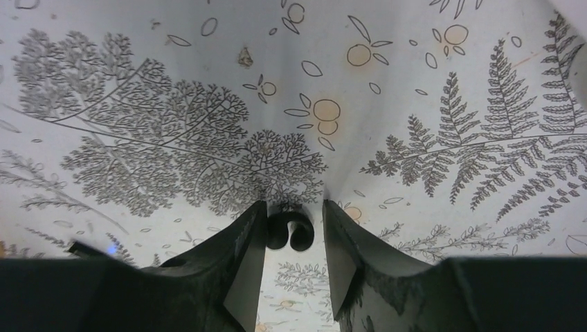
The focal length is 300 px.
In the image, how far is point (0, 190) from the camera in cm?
14.7

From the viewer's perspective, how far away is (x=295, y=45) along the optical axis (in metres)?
0.11

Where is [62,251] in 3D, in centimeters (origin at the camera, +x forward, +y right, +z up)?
(17.5, -13.8, -4.8)

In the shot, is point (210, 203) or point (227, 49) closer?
point (227, 49)

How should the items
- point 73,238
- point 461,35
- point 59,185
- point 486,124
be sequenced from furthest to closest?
point 73,238 > point 59,185 > point 486,124 > point 461,35

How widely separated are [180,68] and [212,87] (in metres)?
0.01

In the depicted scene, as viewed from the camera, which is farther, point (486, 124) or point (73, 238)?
point (73, 238)

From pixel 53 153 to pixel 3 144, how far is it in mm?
21

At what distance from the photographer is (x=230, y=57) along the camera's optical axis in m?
0.11

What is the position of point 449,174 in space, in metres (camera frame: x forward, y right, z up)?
(0.139, 0.072, -0.002)

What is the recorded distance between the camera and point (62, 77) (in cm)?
11.3

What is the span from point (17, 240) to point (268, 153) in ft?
0.52

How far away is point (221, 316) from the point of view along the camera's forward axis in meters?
0.07

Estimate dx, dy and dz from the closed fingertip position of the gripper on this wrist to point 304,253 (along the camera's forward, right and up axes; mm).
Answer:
(25, 6, -31)

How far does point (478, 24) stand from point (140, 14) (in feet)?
0.38

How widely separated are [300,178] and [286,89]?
4.4 cm

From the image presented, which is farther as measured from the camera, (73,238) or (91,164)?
(73,238)

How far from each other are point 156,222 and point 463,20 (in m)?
0.17

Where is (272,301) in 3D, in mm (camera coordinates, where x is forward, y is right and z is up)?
(204, -16, -90)

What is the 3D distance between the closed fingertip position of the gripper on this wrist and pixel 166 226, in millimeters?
72

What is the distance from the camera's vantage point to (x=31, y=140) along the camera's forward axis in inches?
5.11

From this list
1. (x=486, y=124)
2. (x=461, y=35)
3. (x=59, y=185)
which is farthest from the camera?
(x=59, y=185)

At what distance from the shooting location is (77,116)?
12.3cm

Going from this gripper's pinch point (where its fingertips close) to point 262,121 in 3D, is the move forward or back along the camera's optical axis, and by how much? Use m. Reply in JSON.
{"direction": "back", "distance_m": 0.025}

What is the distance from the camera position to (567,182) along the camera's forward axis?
14.2 cm

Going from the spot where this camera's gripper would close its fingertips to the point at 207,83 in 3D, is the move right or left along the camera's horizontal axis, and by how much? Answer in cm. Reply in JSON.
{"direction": "left", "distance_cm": 3.3}

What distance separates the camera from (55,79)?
114 mm
